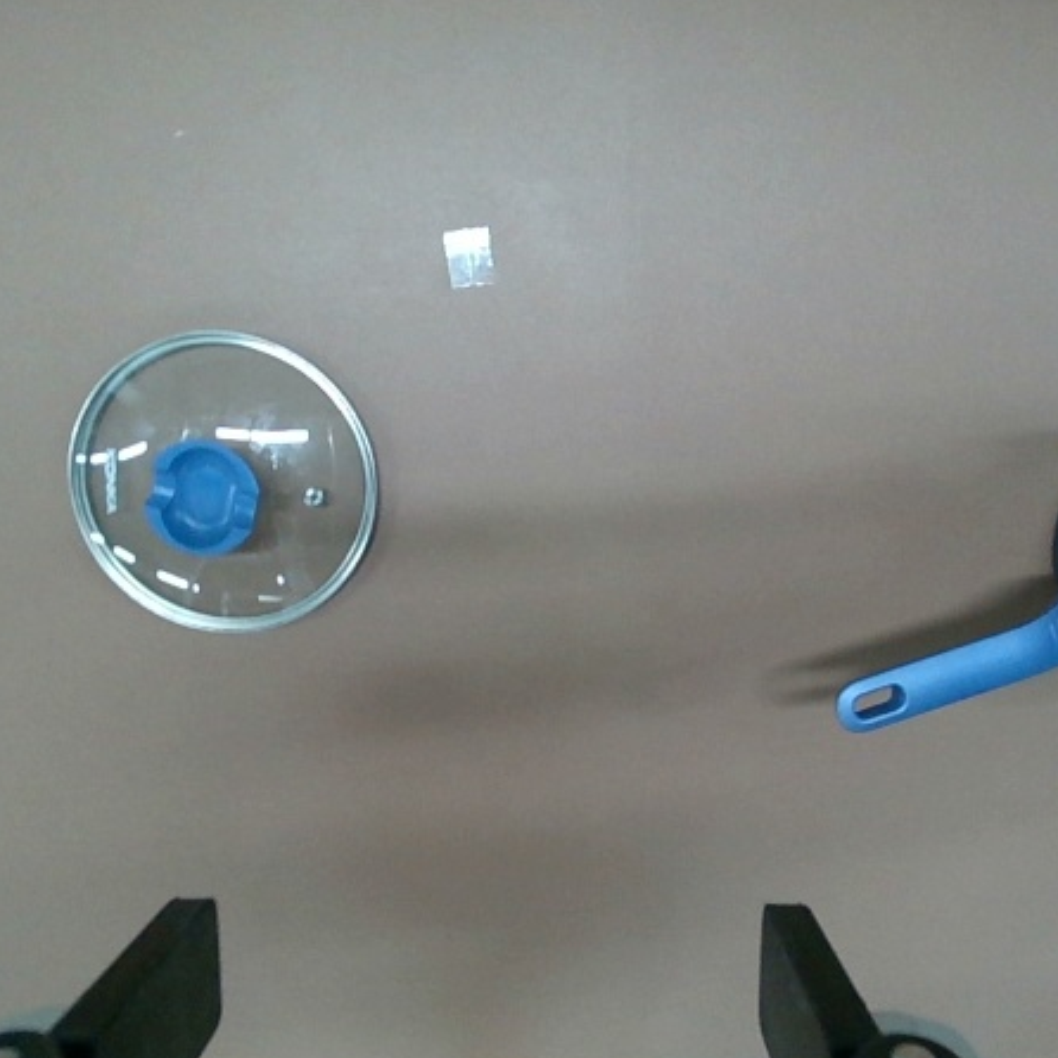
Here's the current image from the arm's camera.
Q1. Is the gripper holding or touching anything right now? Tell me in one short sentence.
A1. No, the gripper is open and isn't holding or touching anything.

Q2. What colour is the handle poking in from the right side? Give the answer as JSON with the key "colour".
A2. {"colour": "blue"}

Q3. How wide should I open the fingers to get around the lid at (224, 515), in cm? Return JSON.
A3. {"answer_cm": 16.7}

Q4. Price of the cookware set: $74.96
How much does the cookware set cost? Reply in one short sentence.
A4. The cookware set costs $74.96.

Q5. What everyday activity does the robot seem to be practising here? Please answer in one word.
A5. Cooking

